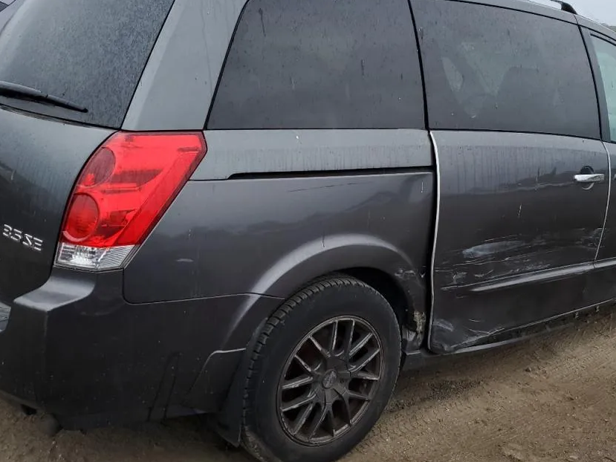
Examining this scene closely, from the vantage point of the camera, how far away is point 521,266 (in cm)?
336

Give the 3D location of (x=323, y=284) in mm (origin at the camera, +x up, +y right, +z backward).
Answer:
(-190, 56, -2673)

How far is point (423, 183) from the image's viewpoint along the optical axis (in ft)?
9.50

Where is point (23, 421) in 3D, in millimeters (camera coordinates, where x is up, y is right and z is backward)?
(-758, -1131, -3085)

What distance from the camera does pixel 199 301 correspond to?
7.84ft

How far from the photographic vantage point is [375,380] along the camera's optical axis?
2.95m

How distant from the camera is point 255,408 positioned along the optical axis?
2.60 meters

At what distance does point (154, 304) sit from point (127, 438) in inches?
38.0

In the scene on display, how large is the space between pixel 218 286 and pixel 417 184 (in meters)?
0.92

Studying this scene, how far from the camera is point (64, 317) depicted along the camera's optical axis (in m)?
2.26

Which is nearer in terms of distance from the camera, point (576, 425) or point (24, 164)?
point (24, 164)

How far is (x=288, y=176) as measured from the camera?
2536mm

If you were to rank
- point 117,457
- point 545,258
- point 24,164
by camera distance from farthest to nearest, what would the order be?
point 545,258
point 117,457
point 24,164

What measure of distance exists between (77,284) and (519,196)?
1.89 metres

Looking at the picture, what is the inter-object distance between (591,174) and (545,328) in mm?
802

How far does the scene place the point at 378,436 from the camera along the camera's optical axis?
125 inches

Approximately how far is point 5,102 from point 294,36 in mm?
1047

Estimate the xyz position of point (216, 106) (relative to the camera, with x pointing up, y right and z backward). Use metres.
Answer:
(0.40, -0.29, -2.45)

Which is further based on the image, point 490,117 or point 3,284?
point 490,117

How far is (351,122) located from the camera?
9.02 ft

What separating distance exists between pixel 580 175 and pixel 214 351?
6.55 feet

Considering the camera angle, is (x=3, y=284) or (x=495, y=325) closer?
(x=3, y=284)

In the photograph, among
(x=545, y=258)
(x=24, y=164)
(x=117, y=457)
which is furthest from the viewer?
(x=545, y=258)
